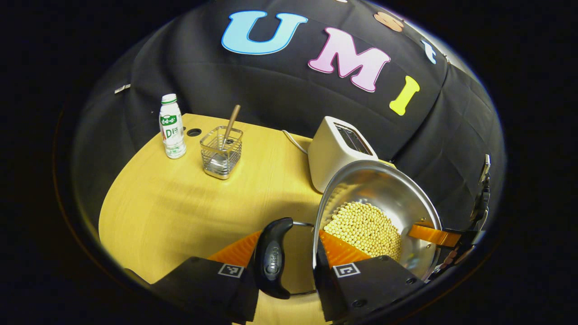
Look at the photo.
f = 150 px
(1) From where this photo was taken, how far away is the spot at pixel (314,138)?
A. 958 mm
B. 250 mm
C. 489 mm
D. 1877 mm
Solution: C.
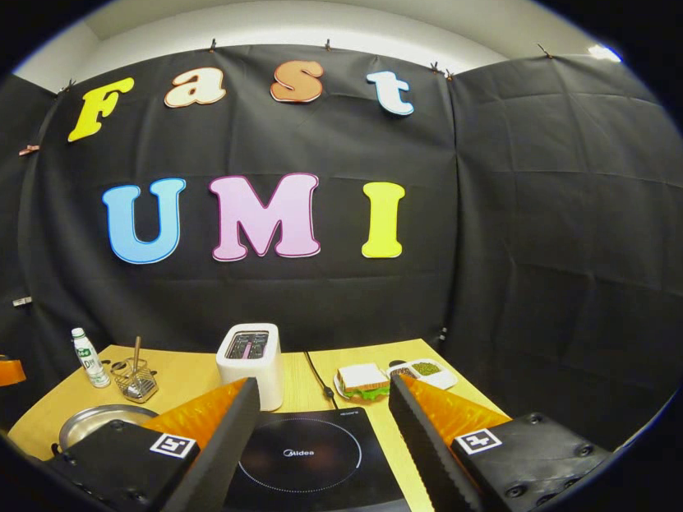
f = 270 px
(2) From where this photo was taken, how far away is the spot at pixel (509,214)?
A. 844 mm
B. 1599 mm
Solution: A.
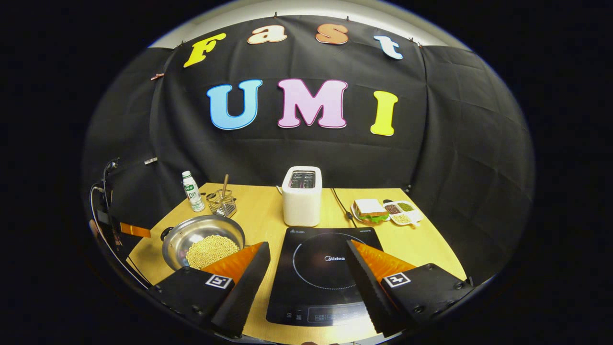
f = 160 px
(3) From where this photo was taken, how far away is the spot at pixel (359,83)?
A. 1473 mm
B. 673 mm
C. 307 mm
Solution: B.
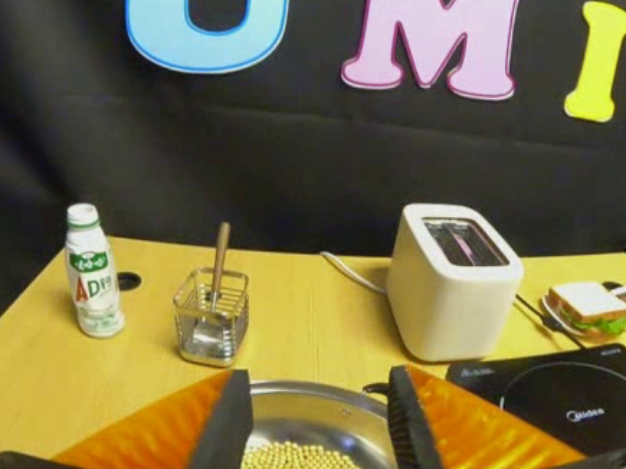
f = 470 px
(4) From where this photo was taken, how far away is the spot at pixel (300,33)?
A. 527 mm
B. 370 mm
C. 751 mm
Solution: C.
